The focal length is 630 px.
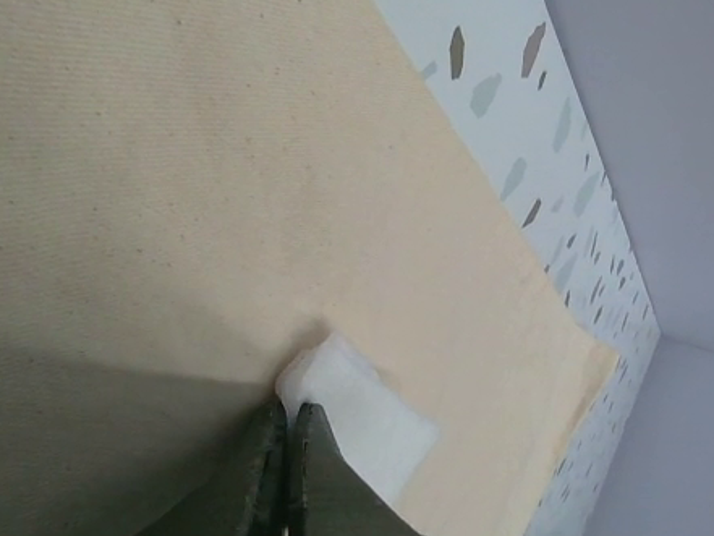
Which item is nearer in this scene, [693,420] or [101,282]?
[101,282]

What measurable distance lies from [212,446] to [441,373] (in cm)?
11.0

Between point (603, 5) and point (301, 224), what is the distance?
0.141 metres

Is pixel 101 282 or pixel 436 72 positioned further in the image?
pixel 436 72

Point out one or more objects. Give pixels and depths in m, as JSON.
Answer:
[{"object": "cloth", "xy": [94, 156], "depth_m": 0.090}]

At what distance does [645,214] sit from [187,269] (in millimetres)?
359

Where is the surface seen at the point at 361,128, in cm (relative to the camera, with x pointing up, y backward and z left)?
(3.1, -14.3, -0.1)

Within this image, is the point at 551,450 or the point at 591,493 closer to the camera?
the point at 551,450

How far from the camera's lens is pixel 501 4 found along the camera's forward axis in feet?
0.623

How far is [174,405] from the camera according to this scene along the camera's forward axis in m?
0.117

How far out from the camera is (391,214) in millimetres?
164

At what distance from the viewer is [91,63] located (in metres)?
0.086

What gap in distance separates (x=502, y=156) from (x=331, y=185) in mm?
104

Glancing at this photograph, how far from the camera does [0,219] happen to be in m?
0.081

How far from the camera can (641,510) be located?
82.9cm

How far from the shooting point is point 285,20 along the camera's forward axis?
11.5 centimetres

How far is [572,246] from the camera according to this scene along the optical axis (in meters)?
0.337

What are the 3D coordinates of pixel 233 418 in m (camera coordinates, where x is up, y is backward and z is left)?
(-0.033, -0.134, 0.027)
